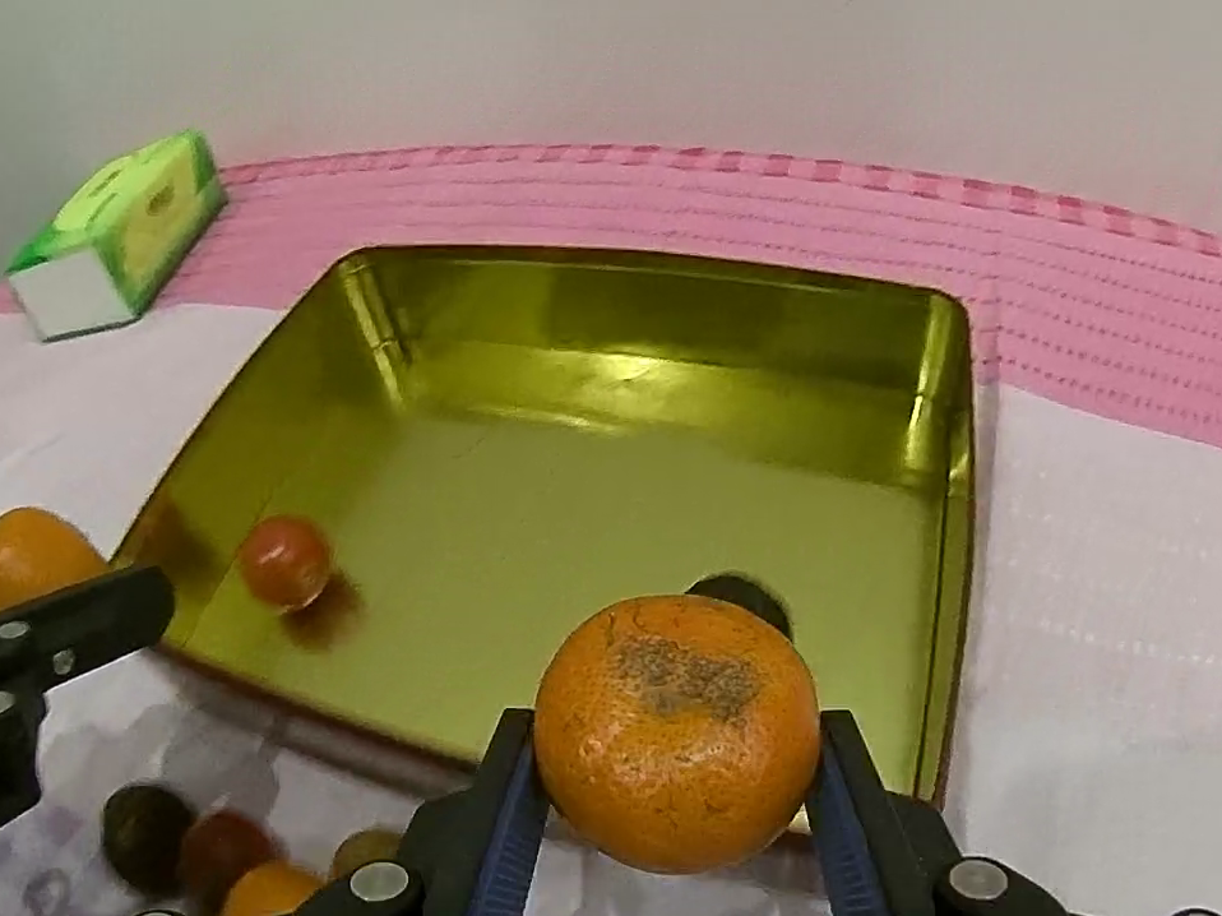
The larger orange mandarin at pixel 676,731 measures 1.5 inches across.
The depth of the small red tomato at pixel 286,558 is 8.6 inches.
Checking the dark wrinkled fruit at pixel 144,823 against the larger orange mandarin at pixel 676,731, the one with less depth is the larger orange mandarin.
